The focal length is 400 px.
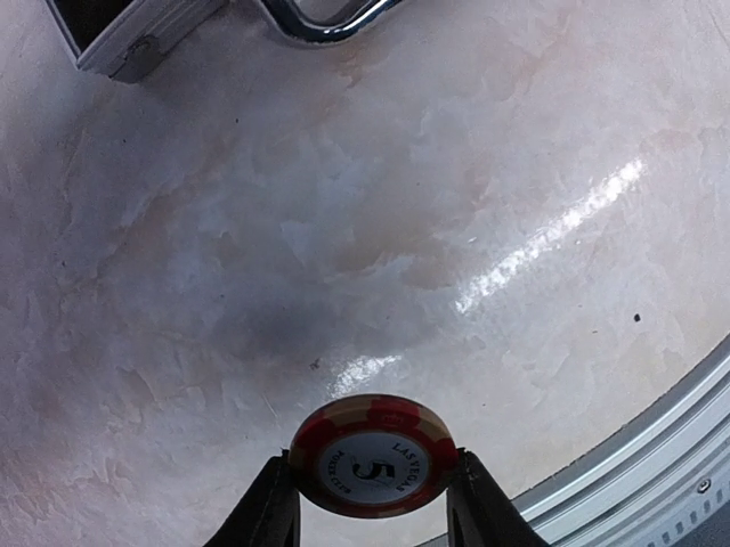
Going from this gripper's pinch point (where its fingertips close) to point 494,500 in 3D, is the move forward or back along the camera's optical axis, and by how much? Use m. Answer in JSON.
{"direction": "back", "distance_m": 0.026}

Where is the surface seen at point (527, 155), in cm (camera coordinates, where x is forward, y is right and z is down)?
(11.9, 5.2, -3.8)

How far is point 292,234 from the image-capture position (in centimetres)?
12.9

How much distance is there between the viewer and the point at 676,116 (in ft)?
0.363

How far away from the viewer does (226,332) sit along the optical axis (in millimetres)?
139

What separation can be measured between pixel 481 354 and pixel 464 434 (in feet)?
0.116

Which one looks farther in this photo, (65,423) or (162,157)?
(65,423)

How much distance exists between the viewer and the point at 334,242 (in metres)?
0.129

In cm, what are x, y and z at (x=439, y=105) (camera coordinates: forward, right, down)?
(11.6, 2.3, -5.2)

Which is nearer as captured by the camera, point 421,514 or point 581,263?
point 581,263

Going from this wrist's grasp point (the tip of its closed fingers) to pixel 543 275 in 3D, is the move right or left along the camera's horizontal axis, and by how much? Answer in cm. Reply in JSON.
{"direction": "right", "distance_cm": 5.9}

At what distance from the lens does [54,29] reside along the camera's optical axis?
10.9cm

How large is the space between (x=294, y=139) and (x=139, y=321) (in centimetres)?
9.2

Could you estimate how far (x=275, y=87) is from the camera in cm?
11.7

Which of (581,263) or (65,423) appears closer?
(581,263)

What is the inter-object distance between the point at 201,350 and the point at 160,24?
4.48 inches

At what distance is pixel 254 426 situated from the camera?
14.9cm

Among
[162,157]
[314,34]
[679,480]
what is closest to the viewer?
[314,34]

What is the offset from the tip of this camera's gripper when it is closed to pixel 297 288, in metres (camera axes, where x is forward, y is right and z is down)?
(0.039, -0.024, -0.046)

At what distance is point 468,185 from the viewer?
0.122 metres

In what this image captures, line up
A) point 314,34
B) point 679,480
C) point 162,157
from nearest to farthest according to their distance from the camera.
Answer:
point 314,34
point 162,157
point 679,480

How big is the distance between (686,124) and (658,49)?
0.030 m

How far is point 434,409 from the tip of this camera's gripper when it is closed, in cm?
5.5

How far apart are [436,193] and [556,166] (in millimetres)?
42

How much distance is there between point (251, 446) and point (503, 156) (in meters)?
0.145

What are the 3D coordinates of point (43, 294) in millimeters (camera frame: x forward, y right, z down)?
(139, -143, 9)

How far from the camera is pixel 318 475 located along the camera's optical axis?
0.286 ft
